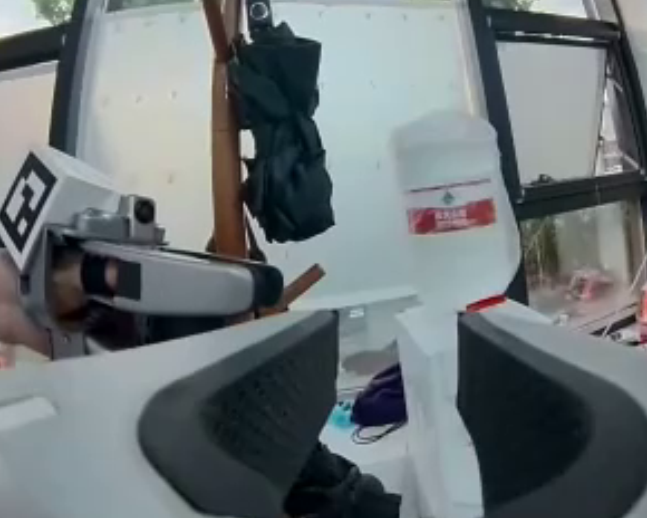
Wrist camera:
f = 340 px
Query: Which is closer to where the photo was taken from, the spot at x=487, y=10 or the spot at x=451, y=210?
Result: The spot at x=451, y=210.
Query: Pick the farther one: the spot at x=268, y=77 or the spot at x=382, y=289.
Result: The spot at x=382, y=289.
Query: How far is the spot at x=213, y=132 from where the picture was taken?
Result: Around 33.5 cm.
